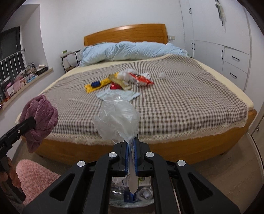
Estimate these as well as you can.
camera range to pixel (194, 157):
15.4 inches
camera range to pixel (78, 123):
11.9 inches
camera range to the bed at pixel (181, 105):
12.3 inches
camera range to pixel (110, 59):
47.5 inches
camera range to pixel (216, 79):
17.5 inches
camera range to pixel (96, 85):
19.3 inches
